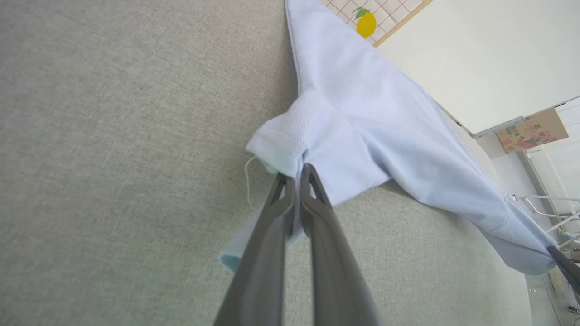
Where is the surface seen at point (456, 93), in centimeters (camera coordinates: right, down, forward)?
(94.6, -34.9, 123.3)

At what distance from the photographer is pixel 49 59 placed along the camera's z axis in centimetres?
12.8

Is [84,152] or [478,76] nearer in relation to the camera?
[84,152]

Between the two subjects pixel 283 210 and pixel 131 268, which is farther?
pixel 131 268

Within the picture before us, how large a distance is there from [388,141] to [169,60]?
217 mm

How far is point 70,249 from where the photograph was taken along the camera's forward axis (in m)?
0.110

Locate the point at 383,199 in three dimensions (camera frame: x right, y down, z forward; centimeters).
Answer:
(10.5, 5.1, 24.7)

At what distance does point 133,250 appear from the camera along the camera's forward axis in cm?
12.4

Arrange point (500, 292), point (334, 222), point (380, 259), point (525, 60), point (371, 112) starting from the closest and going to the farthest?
point (334, 222)
point (380, 259)
point (371, 112)
point (500, 292)
point (525, 60)

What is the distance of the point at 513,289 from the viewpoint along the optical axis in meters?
0.400

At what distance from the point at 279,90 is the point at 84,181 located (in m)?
0.163

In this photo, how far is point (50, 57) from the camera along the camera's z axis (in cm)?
12.8

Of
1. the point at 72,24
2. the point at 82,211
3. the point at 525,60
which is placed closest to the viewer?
the point at 82,211

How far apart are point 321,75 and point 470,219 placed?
29.5 centimetres

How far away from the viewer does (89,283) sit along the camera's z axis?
0.111 metres

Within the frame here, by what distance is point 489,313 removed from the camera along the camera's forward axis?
12.71 inches

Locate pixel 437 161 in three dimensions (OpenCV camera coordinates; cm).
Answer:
(17.5, 0.9, 26.0)

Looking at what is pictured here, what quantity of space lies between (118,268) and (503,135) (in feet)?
10.537

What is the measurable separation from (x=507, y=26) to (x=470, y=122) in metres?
0.679

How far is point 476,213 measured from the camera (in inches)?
11.53

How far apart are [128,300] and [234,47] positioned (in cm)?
20.5

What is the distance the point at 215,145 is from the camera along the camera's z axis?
0.543ft

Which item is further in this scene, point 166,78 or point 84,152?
point 166,78
